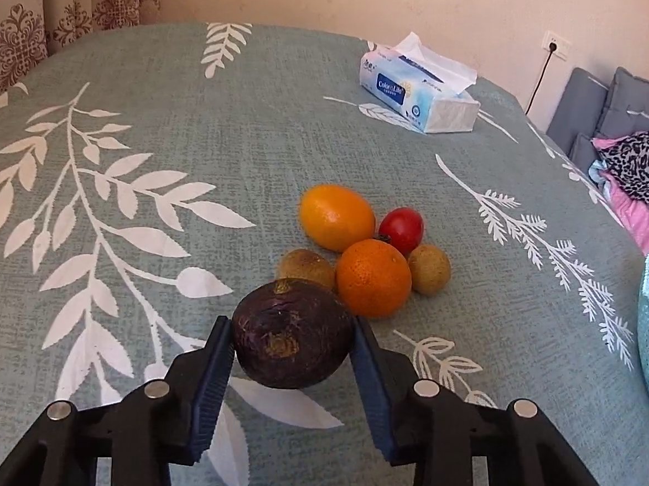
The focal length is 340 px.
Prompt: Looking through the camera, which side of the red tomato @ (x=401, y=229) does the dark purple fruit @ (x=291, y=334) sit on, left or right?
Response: Left.

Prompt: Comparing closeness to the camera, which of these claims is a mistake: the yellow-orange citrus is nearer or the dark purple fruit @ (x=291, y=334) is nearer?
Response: The yellow-orange citrus is nearer.

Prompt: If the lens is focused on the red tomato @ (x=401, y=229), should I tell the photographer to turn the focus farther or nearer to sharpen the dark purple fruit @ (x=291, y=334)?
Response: Nearer.

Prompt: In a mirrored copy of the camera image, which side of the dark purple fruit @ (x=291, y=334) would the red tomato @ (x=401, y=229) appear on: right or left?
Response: Left.

